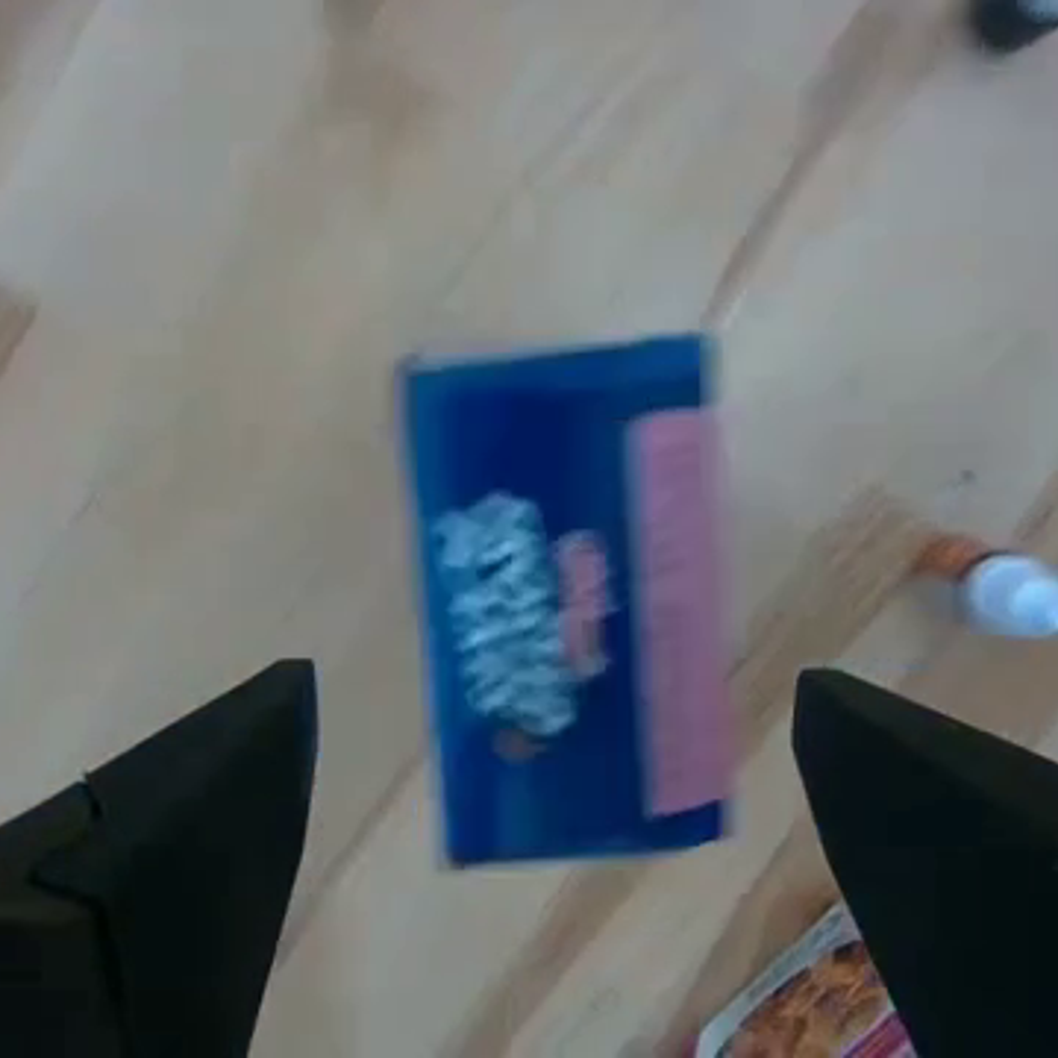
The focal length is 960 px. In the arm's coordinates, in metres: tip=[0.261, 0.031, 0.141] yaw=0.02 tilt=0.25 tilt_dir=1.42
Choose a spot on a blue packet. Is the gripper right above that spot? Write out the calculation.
Blue packet: pixel (571, 601)
Where the gripper would land: (545, 670)
Gap right in the image ≈ 0.004 m
Gap up in the image ≈ 0.009 m
Image right, in the arm's axes = (cos(yaw), sin(yaw)) = (cos(0.02), sin(0.02)) = (1.000, 0.020)
Image up, in the arm's axes = (-sin(yaw), cos(yaw)) = (-0.020, 1.000)
Move = gap right × image right + gap up × image up = 0.004 × (1.000, 0.020) + 0.009 × (-0.020, 1.000) = (0.004, 0.009) m
Goal = tip + move = (0.261, 0.031) + (0.004, 0.009) = (0.265, 0.040) m
Distance to move = √(0.004² + 0.009²) = 0.010 m
Lined up (within 0.02 m)? 0.010 < 0.02, so yes
